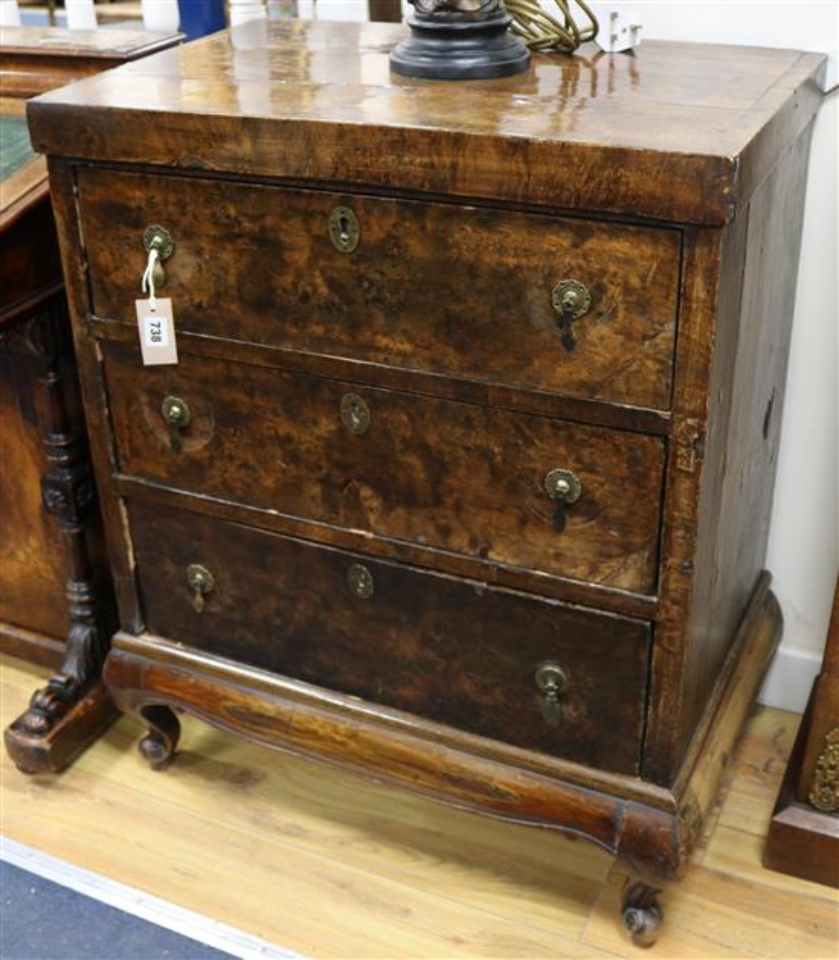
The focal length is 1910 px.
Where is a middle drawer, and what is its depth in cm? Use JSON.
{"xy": [397, 463], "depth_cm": 191.7}
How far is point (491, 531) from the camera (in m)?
1.903
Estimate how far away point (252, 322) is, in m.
1.921
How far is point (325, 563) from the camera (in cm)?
202.9
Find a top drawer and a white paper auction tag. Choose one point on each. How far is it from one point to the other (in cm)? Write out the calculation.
Top drawer: at (395, 283), depth: about 182.4 cm
White paper auction tag: at (156, 330), depth: about 196.1 cm
Difference in the image plane: about 25.0 cm
Depth difference = 196.1 - 182.4 = 13.7 cm
Distance = sqrt(difference in the image plane^2 + depth difference^2) = sqrt(25.0^2 + 13.7^2) = 28.5 cm
